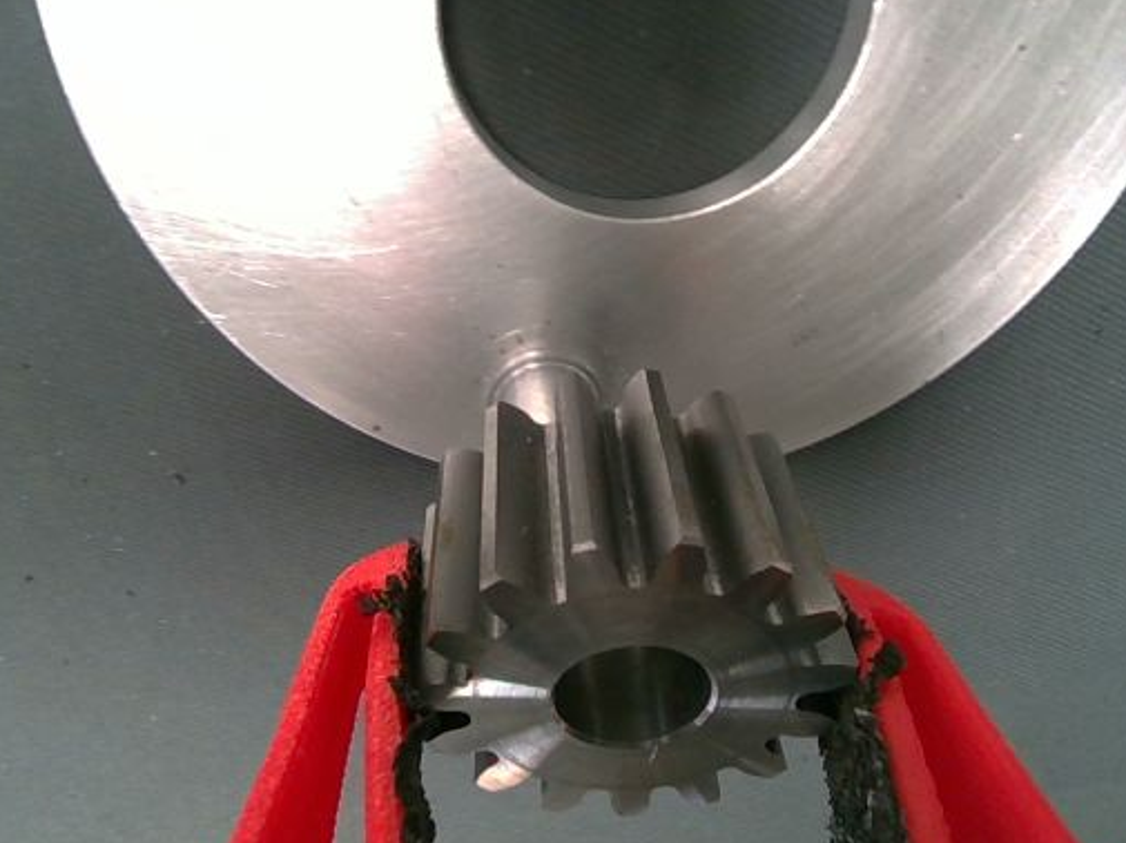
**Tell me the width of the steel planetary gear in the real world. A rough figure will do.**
4 cm.

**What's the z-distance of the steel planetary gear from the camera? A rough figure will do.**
7 cm.

